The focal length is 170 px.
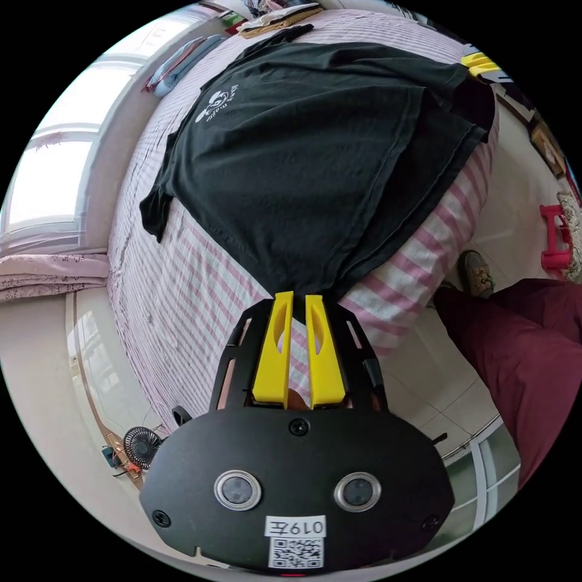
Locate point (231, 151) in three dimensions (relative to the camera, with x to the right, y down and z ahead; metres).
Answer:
(-0.119, -0.271, 0.242)

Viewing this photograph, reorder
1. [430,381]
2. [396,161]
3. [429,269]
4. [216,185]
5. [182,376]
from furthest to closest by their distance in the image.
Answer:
[430,381] > [182,376] > [216,185] > [429,269] > [396,161]

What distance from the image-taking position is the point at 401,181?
142 mm

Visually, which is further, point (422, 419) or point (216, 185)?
point (422, 419)

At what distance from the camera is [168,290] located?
422 mm

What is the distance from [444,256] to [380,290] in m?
0.10

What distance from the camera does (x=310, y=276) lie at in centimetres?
21.0

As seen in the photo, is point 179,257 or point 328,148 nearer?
point 328,148

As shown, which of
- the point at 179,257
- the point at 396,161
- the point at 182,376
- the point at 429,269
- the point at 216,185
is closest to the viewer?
the point at 396,161

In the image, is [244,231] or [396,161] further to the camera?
[244,231]

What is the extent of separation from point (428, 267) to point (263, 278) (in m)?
0.22

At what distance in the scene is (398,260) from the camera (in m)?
0.17

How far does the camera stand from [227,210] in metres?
0.26

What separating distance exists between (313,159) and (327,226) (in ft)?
0.32

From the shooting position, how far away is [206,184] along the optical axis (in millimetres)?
283

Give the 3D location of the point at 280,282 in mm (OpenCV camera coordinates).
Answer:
(-19, -18, 230)

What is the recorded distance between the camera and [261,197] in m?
0.23

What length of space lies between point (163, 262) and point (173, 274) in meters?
0.10

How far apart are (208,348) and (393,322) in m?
0.38

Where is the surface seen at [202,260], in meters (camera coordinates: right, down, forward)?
(-0.196, -0.074, 0.332)

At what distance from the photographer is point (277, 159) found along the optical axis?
8.08 inches

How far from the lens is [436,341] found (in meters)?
0.64

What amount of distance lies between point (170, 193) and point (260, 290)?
0.40 metres
